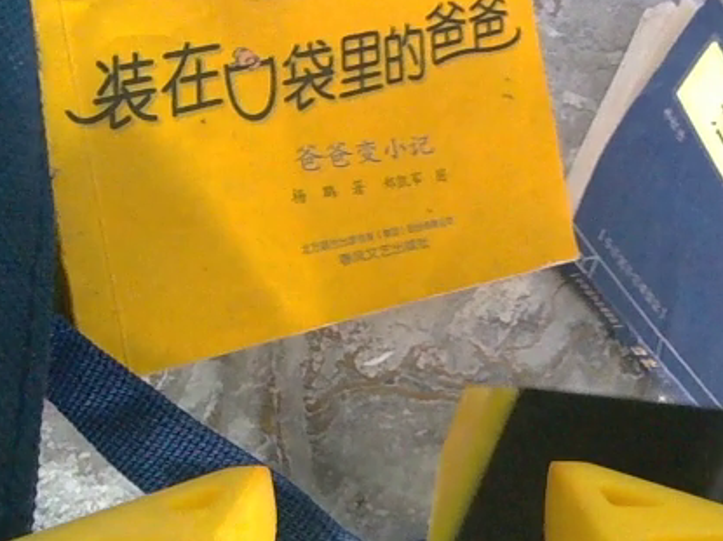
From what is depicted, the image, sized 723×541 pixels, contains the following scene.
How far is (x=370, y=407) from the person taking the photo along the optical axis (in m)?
0.187

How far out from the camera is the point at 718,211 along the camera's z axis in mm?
271

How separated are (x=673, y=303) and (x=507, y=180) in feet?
0.345

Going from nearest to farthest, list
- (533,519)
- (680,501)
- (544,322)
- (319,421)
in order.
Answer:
(680,501) < (533,519) < (319,421) < (544,322)

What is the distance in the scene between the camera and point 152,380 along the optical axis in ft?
0.505

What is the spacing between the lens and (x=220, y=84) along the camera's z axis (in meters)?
0.152

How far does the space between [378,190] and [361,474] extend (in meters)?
0.075

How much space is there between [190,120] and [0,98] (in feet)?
0.145

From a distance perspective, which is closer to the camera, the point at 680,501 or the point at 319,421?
the point at 680,501

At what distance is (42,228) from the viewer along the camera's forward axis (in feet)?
0.366

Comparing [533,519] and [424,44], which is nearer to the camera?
[533,519]

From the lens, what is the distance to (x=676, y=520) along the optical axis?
0.233 ft

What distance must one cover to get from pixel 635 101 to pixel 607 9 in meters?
0.045

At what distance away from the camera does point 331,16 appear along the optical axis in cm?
16.9

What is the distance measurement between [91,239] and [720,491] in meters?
0.116

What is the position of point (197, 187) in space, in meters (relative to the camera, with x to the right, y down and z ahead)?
(-0.035, -0.018, 0.148)

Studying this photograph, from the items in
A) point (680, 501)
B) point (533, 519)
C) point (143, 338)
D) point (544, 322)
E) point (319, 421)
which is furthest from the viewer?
point (544, 322)

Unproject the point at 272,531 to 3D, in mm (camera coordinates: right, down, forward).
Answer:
(-12, 35, 94)

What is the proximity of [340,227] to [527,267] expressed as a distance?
6.2 centimetres

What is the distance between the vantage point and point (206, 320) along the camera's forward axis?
0.485 feet

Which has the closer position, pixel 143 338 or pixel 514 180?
pixel 143 338

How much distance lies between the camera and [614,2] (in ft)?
0.863

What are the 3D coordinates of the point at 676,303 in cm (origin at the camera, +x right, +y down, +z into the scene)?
(12.2, 1.3, 25.7)
